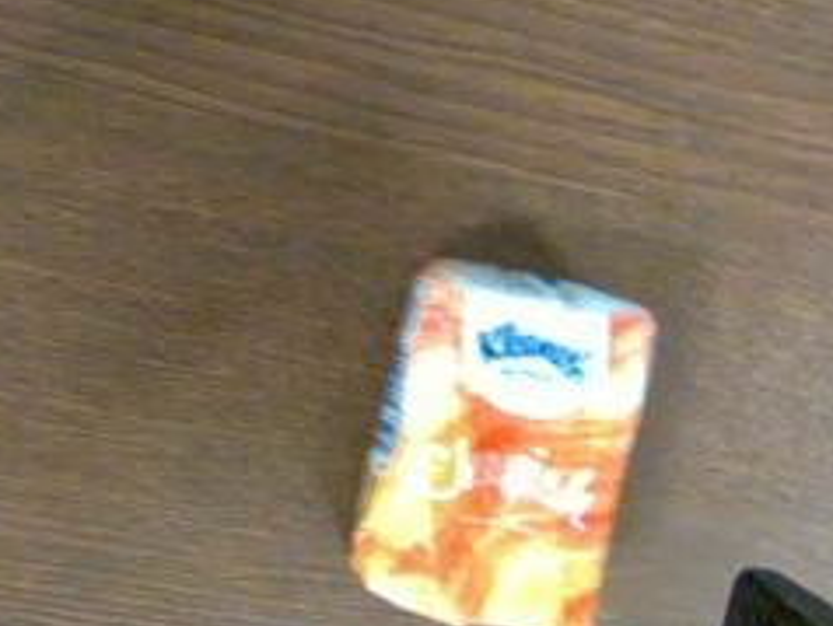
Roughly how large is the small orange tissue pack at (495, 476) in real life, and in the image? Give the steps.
True size ≈ 7.8 cm
Opposite edges: (463, 623), (540, 278)
Size in pixels = √((540 − 463)² + (623 − 278)²) = 353 px
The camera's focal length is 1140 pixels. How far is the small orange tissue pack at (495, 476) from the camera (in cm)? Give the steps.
Depth = focal length × true size / size in pixels = 1140 × 7.8 / 353 = 25.2 cm
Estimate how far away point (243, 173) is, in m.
0.271
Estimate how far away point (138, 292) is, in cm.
26.9
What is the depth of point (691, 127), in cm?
27.7
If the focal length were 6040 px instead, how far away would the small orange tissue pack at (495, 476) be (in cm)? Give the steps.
Depth = focal length × true size / size in pixels = 6040 × 7.8 / 353 = 133.5 cm
